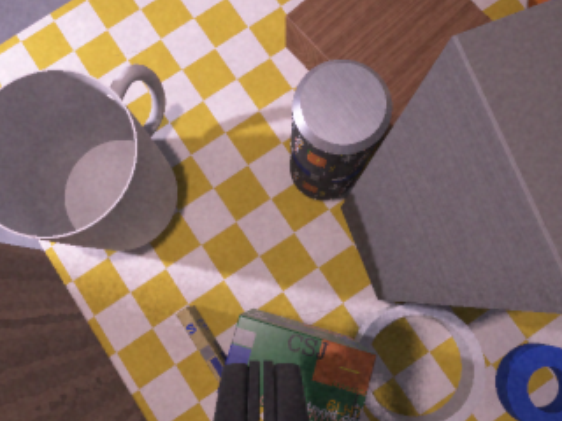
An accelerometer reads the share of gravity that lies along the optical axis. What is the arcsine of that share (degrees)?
80
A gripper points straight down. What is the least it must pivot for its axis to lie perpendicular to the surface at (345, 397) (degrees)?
0
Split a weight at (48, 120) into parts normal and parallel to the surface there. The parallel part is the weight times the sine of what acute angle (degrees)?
88
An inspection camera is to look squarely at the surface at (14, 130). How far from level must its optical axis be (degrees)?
1
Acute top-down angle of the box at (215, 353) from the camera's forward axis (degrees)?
31
